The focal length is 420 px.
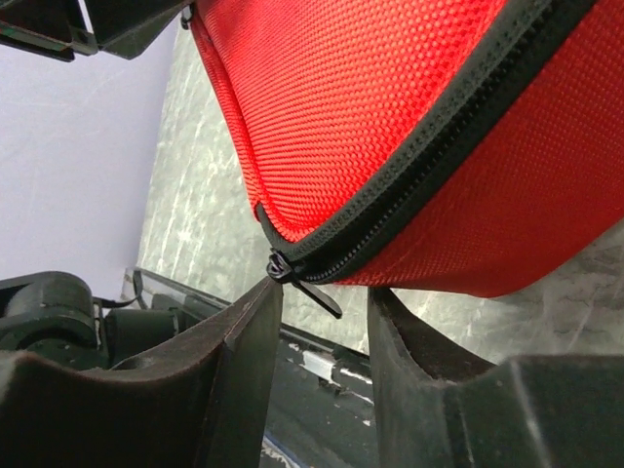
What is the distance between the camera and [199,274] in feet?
1.374

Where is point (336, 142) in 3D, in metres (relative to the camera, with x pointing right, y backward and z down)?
(0.006, -0.097, -0.021)

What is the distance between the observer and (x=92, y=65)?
0.622 meters

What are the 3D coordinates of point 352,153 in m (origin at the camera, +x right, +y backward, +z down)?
(0.009, -0.092, -0.017)

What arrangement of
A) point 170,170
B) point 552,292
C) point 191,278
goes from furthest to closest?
point 170,170 > point 191,278 > point 552,292

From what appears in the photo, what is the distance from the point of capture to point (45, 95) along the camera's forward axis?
0.596 m

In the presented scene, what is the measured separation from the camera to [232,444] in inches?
3.14

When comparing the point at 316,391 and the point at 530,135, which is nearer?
the point at 530,135

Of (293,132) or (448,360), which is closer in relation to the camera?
(448,360)

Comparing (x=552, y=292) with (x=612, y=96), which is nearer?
(x=612, y=96)

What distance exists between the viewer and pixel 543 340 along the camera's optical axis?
0.460ft

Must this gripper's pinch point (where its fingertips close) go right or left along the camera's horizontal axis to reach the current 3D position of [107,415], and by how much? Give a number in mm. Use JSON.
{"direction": "left", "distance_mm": 25}

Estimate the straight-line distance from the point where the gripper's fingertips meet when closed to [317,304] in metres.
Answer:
0.105

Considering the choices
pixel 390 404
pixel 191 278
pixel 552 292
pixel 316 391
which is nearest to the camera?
pixel 390 404

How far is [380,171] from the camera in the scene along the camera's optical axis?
0.079 meters

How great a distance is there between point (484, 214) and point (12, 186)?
656 mm

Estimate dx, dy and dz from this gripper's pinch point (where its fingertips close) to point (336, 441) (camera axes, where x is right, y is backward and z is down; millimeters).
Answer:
(9, -68, 89)

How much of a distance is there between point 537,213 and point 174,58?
2.146 ft

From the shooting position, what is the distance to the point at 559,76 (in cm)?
6.9

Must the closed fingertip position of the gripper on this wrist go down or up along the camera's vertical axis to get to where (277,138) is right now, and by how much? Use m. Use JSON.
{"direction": "up", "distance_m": 0.045}

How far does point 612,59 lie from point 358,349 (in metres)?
0.175

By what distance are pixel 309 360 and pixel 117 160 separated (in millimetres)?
525

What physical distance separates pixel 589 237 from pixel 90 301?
36.8cm

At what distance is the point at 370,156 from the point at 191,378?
0.053m

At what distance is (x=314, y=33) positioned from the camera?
108mm

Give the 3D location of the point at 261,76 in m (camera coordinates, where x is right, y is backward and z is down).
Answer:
(-0.016, -0.135, -0.050)

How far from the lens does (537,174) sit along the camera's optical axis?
0.086 meters
